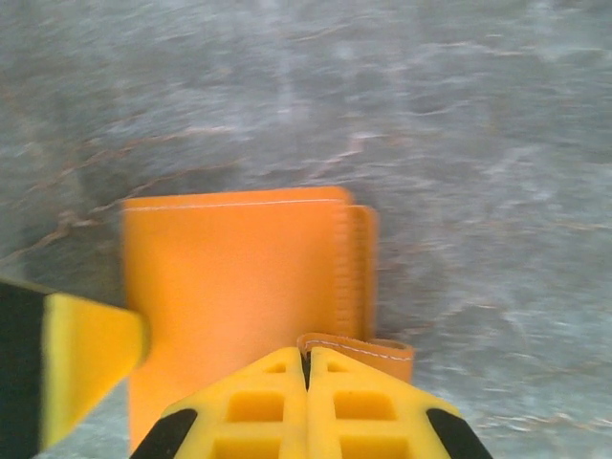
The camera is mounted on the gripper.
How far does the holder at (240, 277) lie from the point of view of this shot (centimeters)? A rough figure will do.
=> 11 cm
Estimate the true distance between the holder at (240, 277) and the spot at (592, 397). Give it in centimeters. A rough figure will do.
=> 11 cm
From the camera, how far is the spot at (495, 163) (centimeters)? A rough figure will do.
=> 11 cm
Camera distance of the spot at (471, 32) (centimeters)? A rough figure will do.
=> 11 cm
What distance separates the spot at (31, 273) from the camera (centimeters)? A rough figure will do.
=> 14 cm
